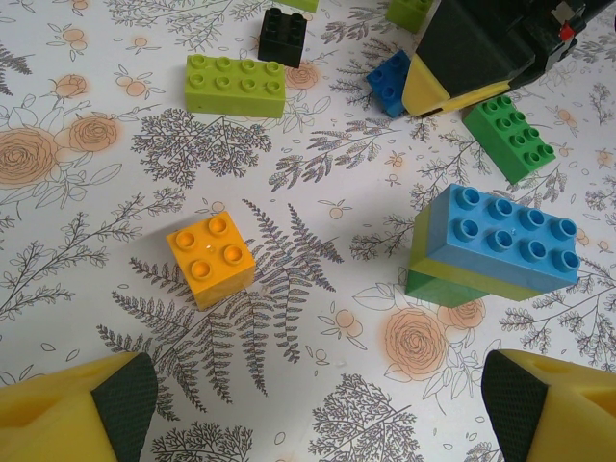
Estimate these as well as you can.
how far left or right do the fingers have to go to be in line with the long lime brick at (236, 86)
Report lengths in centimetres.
Approximately 5.1 centimeters to the left.
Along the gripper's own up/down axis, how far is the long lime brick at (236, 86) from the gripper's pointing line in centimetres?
5.1 centimeters up relative to the gripper axis.
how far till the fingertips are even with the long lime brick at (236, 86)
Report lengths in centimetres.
Estimated 19.0 centimeters.
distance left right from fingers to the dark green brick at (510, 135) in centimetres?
14.4 centimeters to the right to line up with the dark green brick at (510, 135).
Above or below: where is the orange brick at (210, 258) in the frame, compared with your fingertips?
The orange brick at (210, 258) appears above the fingertips in the frame.
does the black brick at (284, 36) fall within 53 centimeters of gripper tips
Yes
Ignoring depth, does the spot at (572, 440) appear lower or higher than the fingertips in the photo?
The spot at (572, 440) is lower in the photo.
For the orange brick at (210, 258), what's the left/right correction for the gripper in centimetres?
4.9 centimeters to the left or so.
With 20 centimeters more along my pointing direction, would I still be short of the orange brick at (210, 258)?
No
